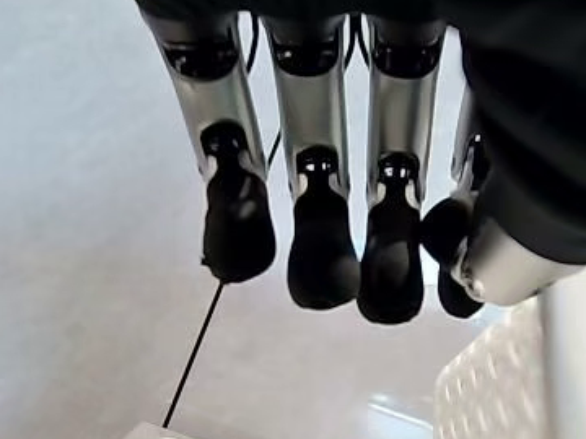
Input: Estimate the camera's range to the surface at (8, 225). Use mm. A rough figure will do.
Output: Its depth is about 606 millimeters.
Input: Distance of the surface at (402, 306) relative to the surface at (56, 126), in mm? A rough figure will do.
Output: It's about 595 millimeters.
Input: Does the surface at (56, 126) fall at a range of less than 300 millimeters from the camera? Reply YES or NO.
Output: NO
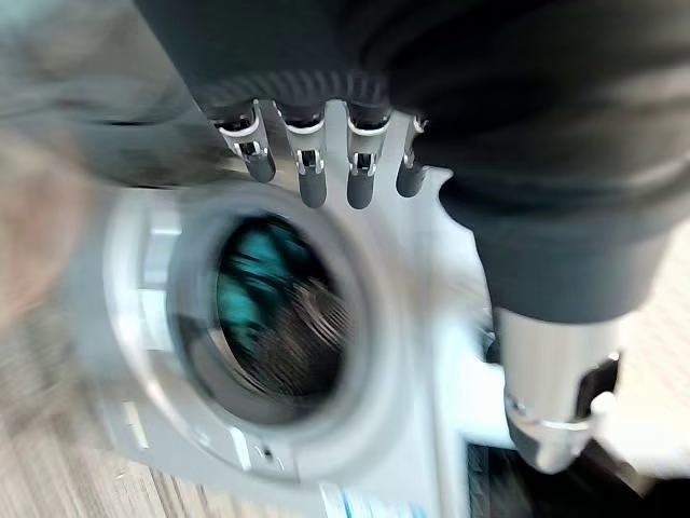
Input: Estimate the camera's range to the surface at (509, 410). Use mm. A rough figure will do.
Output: Its depth is about 87 millimeters.
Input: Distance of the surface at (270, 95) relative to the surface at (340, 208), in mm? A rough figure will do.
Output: It's about 243 millimeters.
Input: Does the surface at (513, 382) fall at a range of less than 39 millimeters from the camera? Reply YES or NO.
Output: NO
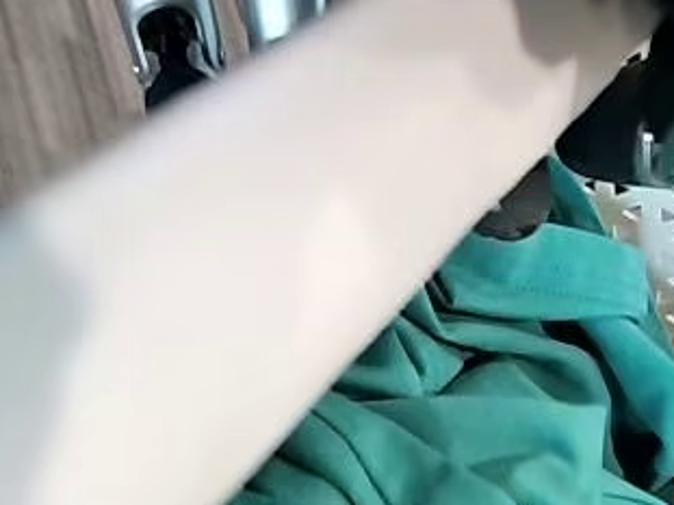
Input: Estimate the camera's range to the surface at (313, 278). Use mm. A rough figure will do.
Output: Its depth is about 66 millimeters.
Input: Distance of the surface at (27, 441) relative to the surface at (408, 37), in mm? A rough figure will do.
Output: It's about 53 millimeters.
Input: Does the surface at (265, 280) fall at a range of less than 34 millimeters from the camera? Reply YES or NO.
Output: NO
